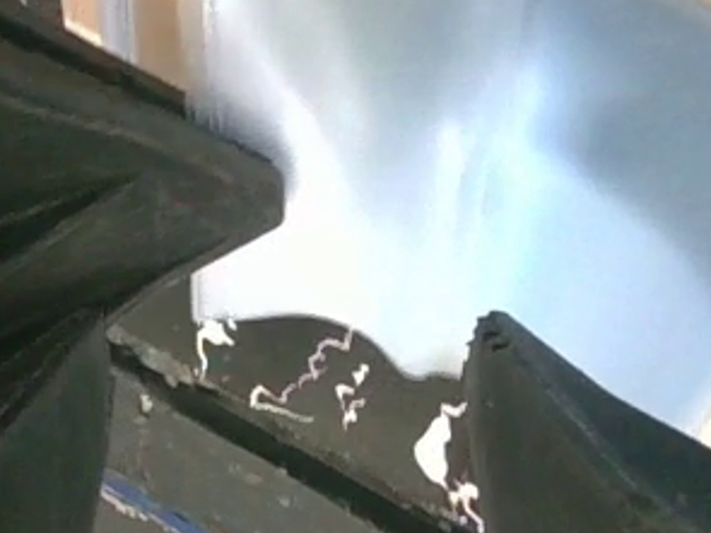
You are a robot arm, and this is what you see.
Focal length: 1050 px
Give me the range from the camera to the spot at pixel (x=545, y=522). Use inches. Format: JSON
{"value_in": 4.3}
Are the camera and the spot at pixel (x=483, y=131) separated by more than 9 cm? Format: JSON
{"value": true}
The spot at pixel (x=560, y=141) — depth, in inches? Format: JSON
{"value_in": 6.4}
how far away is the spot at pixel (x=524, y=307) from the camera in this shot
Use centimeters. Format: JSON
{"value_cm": 18.9}
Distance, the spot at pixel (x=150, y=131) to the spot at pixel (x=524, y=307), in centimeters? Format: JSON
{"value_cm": 7.4}
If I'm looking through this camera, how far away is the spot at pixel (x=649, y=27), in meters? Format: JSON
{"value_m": 0.145}
